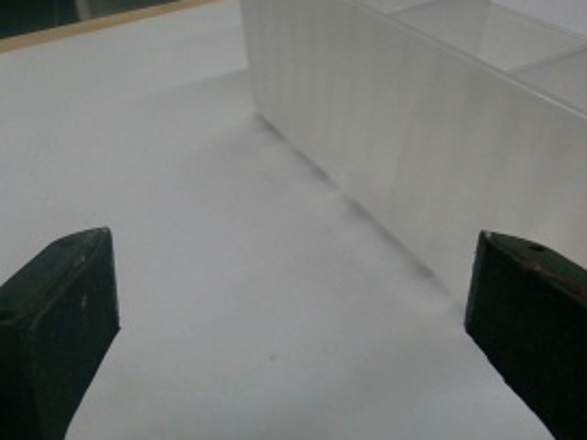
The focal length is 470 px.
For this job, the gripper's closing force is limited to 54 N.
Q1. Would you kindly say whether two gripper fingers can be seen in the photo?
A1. Yes, both are visible.

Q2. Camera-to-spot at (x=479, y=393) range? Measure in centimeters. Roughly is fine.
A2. It's about 16 centimeters away.

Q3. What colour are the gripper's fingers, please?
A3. Very dark, nearly black.

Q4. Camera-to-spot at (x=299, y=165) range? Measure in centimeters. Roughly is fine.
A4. Its depth is about 25 centimeters.

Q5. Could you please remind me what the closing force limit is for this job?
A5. The closing force limit is 54 N.

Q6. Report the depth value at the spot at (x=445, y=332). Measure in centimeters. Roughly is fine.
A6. Roughly 18 centimeters from the viewpoint.

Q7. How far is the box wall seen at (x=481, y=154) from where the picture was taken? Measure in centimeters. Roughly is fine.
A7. Maybe 15 centimeters.

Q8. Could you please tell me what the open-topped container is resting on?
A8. It is resting on a white surface.

